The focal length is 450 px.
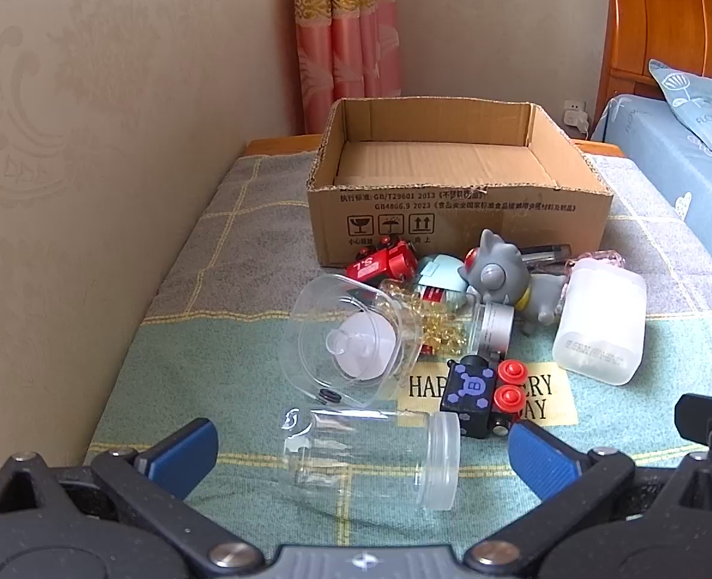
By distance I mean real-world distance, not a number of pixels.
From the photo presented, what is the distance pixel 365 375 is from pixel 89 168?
0.818 ft

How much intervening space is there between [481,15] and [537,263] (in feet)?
4.20

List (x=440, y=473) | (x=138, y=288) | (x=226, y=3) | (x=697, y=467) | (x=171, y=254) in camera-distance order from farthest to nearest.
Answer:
1. (x=226, y=3)
2. (x=171, y=254)
3. (x=138, y=288)
4. (x=440, y=473)
5. (x=697, y=467)

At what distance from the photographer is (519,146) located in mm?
537

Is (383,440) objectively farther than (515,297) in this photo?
No

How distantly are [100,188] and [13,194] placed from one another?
9.3 centimetres

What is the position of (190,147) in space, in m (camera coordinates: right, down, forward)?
(-0.179, -0.156, 0.446)

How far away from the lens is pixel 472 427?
0.810 ft

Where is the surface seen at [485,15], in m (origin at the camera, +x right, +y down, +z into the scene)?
(0.415, -0.905, 1.223)

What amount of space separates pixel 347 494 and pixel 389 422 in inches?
2.22

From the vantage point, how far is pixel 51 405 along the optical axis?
238mm

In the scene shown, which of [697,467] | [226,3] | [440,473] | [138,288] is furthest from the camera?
[226,3]

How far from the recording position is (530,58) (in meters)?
1.30

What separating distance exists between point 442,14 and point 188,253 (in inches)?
49.91

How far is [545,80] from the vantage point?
134.3 cm

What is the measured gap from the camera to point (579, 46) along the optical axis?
1.23 metres

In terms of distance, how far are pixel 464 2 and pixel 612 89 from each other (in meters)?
0.55

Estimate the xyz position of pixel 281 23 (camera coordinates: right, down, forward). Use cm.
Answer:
(-14.5, -51.7, 74.8)

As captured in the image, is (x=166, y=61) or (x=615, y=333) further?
(x=166, y=61)

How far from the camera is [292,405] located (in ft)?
0.92

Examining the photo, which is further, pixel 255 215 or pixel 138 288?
pixel 255 215

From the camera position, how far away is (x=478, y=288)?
0.30 meters

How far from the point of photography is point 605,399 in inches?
10.36
